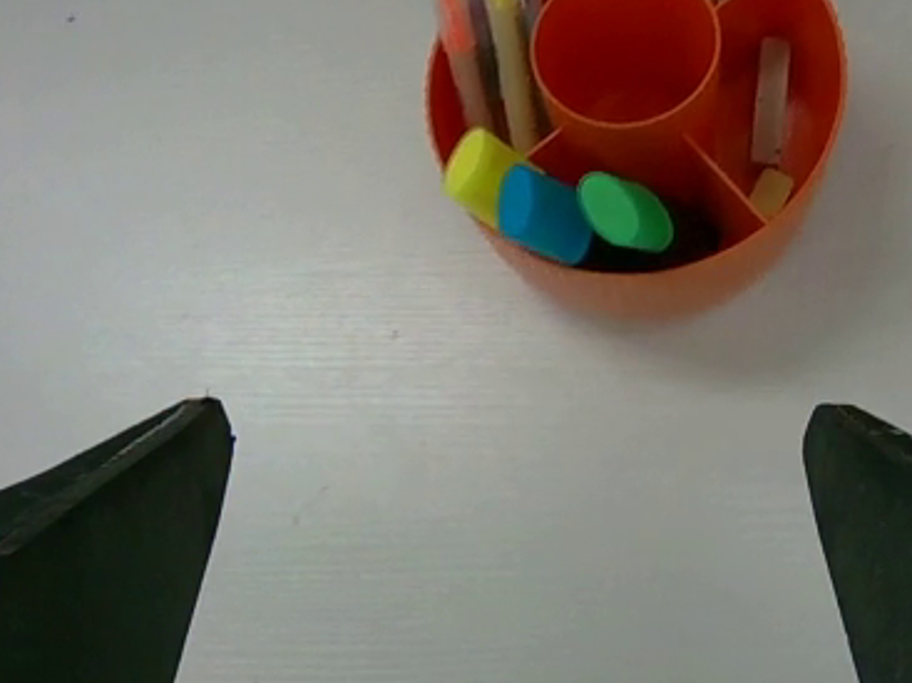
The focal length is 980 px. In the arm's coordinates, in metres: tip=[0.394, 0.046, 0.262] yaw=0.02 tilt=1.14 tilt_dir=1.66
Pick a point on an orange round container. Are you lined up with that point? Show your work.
Orange round container: at (644, 65)
Where the gripper would land, going straight down: (625, 515)
Error right in the image ≈ 0.018 m
Error up in the image ≈ 0.165 m
Image right, in the arm's axes = (cos(yaw), sin(yaw)) = (cos(0.02), sin(0.02)) = (1.000, 0.020)
Image up, in the arm's axes = (-sin(yaw), cos(yaw)) = (-0.020, 1.000)
Move = error right × image right + error up × image up = 0.018 × (1.000, 0.020) + 0.165 × (-0.020, 1.000) = (0.015, 0.165) m
New position = tip + move = (0.394, 0.046) + (0.015, 0.165) = (0.409, 0.211) m
Length of the move = √(0.015² + 0.165²) = 0.166 m
Lined up (within 0.02 m)? 0.166 ≥ 0.02, so no
